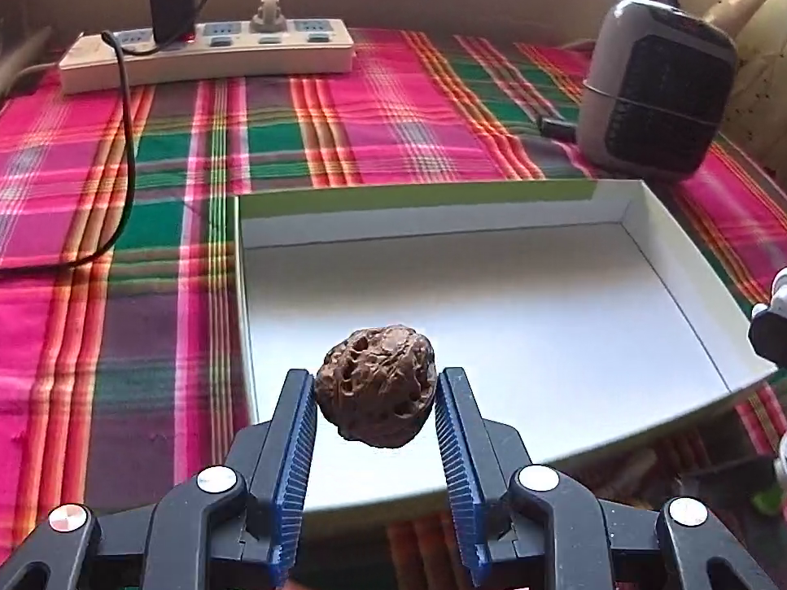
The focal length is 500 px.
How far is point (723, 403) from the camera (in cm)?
17.9
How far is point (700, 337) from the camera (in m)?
0.235
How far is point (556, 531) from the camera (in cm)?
6.2
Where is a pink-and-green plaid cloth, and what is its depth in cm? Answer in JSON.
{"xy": [5, 401], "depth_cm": 16.6}
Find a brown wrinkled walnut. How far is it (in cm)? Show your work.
Pixel: (375, 383)
Edges: (316, 386), (435, 386)
Size in pixels = 435 − 316 = 119 px
Physical size ≈ 2.7 cm
Depth = focal length × physical size / size in pixels = 500 × 2.7 / 119 = 11.3 cm
